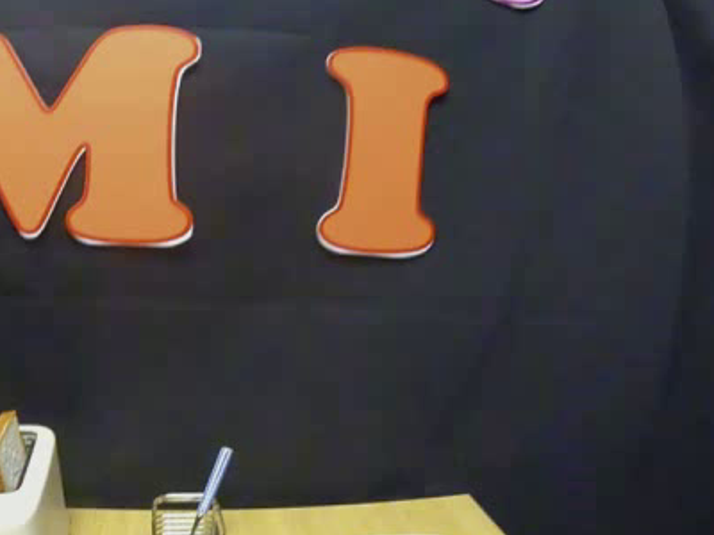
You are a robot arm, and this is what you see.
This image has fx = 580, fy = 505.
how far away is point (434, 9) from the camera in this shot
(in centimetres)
73.6 cm
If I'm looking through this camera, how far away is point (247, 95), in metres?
0.662 m
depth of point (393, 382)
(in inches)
29.4 in
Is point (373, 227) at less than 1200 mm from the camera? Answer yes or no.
yes
